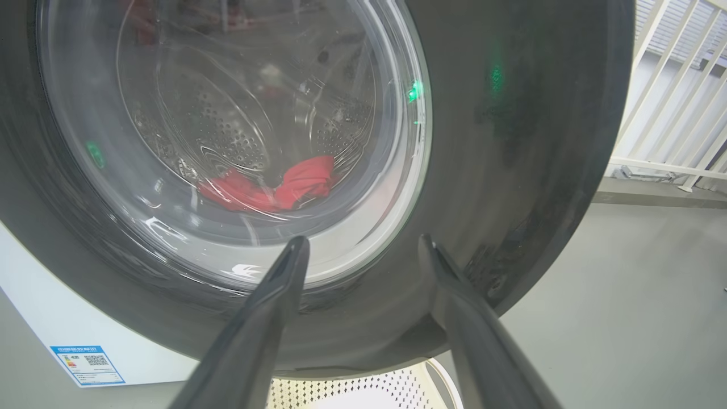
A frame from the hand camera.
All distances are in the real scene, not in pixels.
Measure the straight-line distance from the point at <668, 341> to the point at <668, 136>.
Approx. 145.9 centimetres.
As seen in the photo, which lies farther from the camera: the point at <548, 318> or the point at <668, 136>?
The point at <668, 136>.
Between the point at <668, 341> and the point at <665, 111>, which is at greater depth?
The point at <665, 111>.
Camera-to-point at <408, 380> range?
Approx. 45.4 centimetres.
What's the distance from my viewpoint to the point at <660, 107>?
Approx. 139.8 centimetres.
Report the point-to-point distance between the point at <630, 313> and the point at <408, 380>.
Approx. 75.2 centimetres.
